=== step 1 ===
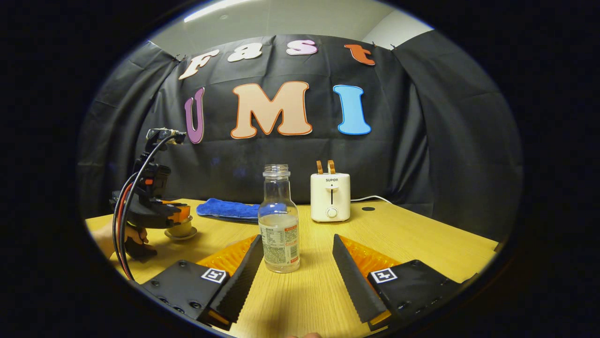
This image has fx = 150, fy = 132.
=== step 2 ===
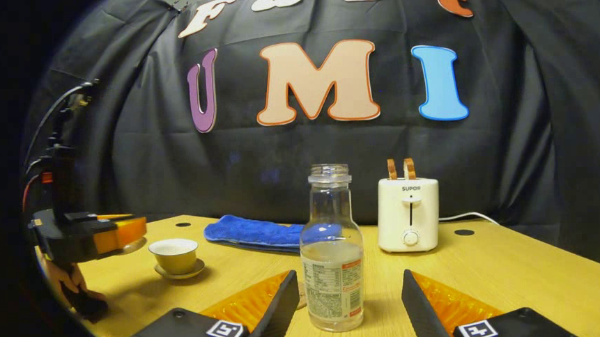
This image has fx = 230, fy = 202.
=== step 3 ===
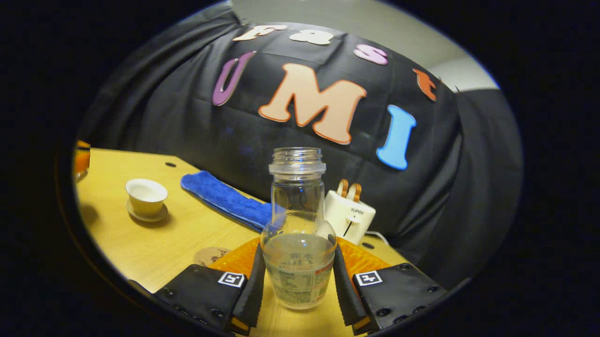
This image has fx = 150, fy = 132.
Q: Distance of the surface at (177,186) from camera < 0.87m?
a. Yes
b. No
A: a
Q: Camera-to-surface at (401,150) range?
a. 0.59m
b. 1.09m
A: a
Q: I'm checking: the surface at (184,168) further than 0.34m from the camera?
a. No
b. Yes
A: b
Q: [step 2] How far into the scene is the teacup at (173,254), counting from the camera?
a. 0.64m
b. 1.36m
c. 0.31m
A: c
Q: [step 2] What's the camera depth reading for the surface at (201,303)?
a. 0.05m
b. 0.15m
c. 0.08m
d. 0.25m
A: d
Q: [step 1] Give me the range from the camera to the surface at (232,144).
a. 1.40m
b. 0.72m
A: b
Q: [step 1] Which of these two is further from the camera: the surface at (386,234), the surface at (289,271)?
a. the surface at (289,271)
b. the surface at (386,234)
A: b
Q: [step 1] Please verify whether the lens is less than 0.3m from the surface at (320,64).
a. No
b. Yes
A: a
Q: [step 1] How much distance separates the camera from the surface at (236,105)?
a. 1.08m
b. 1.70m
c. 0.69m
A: c
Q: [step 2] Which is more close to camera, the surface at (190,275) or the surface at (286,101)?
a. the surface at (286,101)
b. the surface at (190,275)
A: b
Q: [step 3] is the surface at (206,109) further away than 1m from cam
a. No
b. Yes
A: a
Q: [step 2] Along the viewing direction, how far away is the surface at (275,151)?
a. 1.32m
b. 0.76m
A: b
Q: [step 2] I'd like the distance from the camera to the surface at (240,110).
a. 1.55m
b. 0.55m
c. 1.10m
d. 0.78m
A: d
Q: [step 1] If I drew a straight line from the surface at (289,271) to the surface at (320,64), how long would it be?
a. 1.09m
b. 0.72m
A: a
